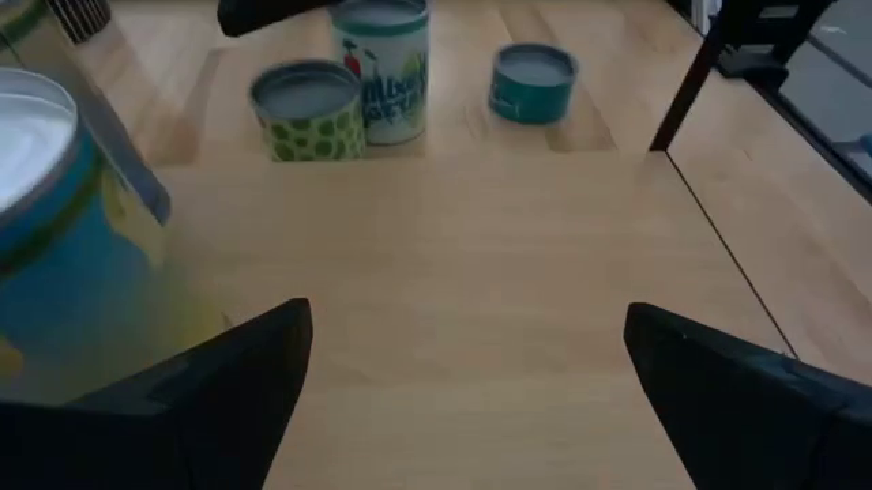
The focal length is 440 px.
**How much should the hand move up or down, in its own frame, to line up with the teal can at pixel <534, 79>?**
up by 6.3 cm

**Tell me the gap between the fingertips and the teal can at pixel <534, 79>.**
approx. 26.4 cm

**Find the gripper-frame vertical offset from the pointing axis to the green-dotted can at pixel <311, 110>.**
up by 4.4 cm

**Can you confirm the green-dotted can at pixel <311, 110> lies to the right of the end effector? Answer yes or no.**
no

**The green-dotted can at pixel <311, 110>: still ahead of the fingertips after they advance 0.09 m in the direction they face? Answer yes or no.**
yes

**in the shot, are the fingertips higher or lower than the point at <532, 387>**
higher

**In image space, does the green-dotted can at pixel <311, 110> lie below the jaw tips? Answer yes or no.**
no

